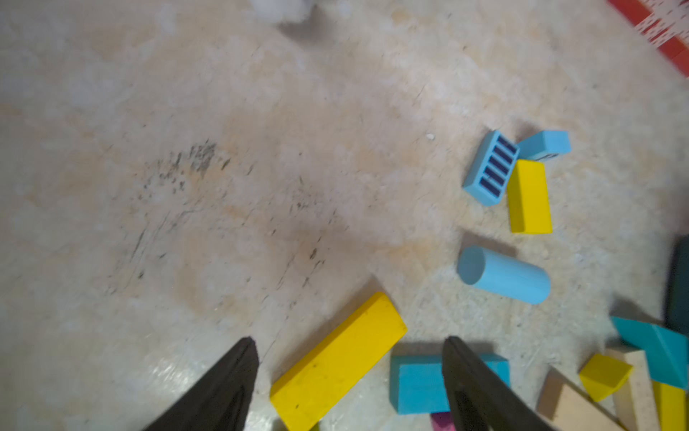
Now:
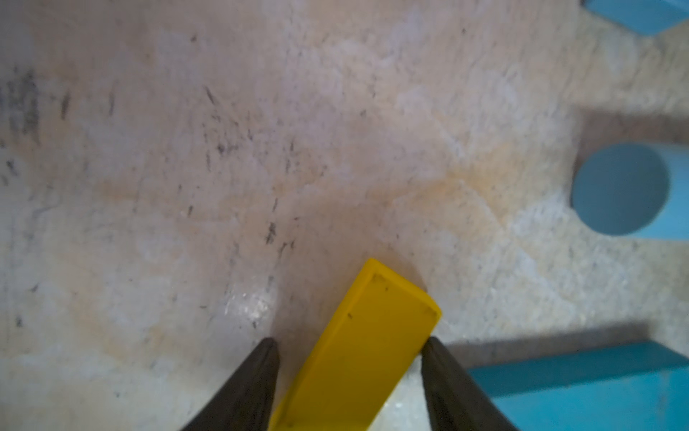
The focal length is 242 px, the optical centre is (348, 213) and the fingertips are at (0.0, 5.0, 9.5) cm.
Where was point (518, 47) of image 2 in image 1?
[437, 196]
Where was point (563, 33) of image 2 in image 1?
[455, 196]
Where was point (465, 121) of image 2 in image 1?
[414, 221]
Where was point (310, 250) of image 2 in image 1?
[332, 267]
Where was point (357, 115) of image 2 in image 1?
[367, 206]
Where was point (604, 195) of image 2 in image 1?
[467, 266]
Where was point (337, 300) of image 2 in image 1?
[340, 299]
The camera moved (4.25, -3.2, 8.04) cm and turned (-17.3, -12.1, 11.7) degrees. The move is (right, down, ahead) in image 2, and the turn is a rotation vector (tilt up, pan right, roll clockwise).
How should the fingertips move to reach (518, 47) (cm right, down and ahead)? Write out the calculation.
Same point in image 1: (437, 196)
Lens distortion: small, but non-square pixels can throw off triangulation
Depth: about 8.9 cm
Right of the camera: about 6.2 cm
Down from the camera: about -5.7 cm
From the fingertips = (right, down, depth) - fingertips = (6.2, -5.7, 8.9) - (0.0, 5.0, 9.5) = (6.2, -10.7, -0.6) cm
Would closing now pinch that exact spot? no
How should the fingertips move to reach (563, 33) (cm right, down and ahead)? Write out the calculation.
Same point in image 1: (455, 196)
Lens distortion: small, but non-square pixels can throw off triangulation
Depth: about 8.8 cm
Right of the camera: about 7.9 cm
Down from the camera: about -6.2 cm
From the fingertips = (right, down, depth) - fingertips = (7.9, -6.2, 8.8) - (0.0, 5.0, 9.5) = (7.9, -11.2, -0.7) cm
Would closing now pinch that exact spot? no
